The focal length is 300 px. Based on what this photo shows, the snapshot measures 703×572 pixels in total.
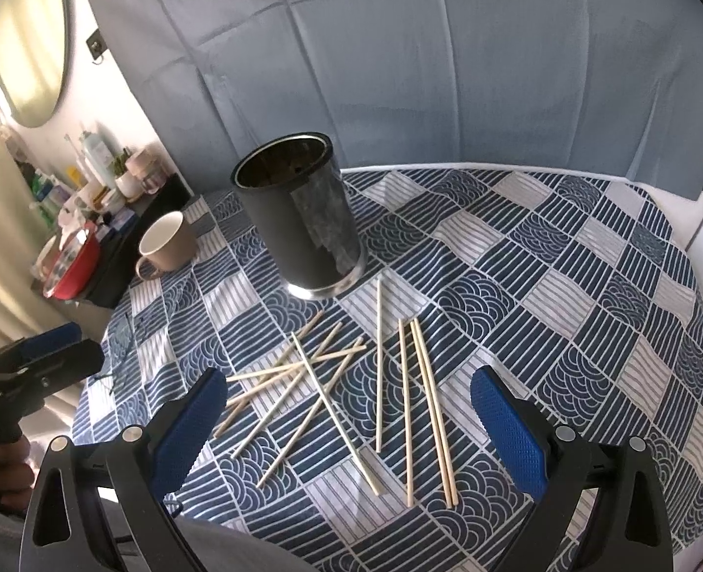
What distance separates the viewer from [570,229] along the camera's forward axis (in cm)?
34.6

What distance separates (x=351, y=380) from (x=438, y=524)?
17.1 cm

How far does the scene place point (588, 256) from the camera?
1.024 ft

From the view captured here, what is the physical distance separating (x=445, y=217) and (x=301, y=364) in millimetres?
271

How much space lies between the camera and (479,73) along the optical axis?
12.72 inches

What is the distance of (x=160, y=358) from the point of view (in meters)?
0.365

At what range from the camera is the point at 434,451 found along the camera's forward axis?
0.238 meters

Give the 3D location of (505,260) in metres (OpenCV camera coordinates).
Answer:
(0.192, -0.031, 0.343)

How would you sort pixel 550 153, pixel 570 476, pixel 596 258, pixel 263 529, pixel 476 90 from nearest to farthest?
pixel 570 476 → pixel 263 529 → pixel 596 258 → pixel 476 90 → pixel 550 153

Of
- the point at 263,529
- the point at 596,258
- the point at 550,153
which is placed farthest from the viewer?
the point at 550,153

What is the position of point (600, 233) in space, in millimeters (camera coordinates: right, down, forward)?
(368, -76, 328)

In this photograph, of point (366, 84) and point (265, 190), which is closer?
point (265, 190)

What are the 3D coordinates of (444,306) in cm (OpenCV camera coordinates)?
(10.2, 2.3, 32.1)

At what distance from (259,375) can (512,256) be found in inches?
13.23

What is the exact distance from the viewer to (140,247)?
431mm

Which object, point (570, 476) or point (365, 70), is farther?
point (365, 70)

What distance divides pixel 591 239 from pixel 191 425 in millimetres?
477

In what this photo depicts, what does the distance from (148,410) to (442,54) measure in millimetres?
632

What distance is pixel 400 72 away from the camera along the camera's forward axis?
1.156 ft

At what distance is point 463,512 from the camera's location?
19.7 cm

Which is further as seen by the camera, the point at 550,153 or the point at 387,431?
the point at 550,153

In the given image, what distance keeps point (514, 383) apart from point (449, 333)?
0.289ft

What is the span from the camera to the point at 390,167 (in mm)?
502
